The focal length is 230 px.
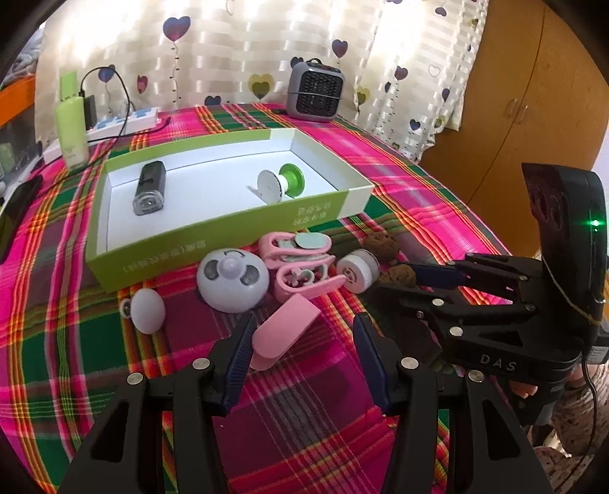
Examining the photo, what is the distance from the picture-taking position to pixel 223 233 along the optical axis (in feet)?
0.49

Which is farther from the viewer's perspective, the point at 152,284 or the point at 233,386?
the point at 152,284

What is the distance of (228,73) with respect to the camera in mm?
416

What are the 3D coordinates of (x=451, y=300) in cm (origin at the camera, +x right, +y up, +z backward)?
(8.9, -2.5, -12.0)

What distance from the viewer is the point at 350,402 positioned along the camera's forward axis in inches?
4.51

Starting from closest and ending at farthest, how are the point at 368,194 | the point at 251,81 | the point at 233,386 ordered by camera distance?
1. the point at 233,386
2. the point at 368,194
3. the point at 251,81

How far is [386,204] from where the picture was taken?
0.26m

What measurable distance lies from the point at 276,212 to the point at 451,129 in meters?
1.08

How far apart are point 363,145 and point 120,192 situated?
40.4 centimetres

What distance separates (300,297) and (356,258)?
4.9 centimetres

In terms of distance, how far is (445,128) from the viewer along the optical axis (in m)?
0.81

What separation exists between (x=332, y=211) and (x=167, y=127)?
0.34 metres

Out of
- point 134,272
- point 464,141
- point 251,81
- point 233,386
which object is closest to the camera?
point 233,386

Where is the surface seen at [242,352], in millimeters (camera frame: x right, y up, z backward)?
(-26, -39, -89)

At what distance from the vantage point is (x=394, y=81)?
0.67 metres

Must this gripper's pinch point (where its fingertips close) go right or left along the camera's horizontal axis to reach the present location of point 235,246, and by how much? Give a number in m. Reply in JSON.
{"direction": "left", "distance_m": 0.050}

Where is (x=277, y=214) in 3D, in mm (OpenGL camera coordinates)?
(-19, 32, -166)

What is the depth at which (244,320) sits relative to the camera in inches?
4.22

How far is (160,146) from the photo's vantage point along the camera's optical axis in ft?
0.63

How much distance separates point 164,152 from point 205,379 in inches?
9.27

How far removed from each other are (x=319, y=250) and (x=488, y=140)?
105.1cm

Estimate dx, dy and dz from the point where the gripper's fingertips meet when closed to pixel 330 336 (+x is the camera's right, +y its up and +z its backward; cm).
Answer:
(1.6, -1.4, -1.1)

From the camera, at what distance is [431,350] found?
14.6 centimetres

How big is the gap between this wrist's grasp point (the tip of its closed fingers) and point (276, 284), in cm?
2.8

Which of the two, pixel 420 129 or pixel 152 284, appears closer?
pixel 152 284

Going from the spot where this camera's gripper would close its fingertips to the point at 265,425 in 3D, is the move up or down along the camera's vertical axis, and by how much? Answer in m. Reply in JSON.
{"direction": "down", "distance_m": 0.052}

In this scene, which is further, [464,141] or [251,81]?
[464,141]
